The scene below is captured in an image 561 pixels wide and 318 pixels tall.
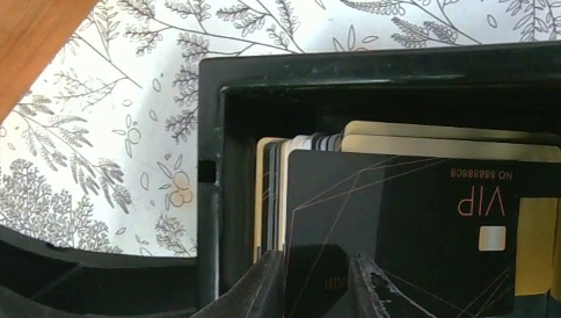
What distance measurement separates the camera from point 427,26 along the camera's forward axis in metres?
0.206

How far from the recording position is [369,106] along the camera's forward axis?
158 millimetres

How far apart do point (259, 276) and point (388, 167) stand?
0.055m

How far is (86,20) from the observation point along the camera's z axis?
28.1 centimetres

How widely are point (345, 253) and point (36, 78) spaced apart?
228 millimetres

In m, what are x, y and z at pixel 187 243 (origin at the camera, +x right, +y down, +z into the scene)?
(-0.047, 0.043, 0.255)

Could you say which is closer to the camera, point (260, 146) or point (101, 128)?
point (260, 146)

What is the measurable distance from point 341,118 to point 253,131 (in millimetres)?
31

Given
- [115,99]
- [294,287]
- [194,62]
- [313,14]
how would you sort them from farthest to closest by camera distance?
[115,99] → [194,62] → [313,14] → [294,287]

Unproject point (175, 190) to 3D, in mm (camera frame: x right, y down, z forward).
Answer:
(-53, 17, 258)

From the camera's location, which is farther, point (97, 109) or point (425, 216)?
point (97, 109)

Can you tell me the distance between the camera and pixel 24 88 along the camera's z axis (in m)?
0.298

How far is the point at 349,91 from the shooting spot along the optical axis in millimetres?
145

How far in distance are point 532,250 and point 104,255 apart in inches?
6.19

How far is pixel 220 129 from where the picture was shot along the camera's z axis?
0.509 feet

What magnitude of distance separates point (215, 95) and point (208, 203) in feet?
0.109

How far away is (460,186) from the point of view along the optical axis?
14.8 centimetres

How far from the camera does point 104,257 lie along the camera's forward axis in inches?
7.87

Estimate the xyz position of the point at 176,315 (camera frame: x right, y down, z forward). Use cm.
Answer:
(-3.6, 5.5, 17.7)

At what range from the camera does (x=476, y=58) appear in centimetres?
12.6

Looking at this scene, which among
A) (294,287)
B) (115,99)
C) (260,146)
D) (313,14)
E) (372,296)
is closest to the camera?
(372,296)

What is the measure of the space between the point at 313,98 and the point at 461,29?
0.273 feet

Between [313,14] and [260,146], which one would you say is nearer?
[260,146]
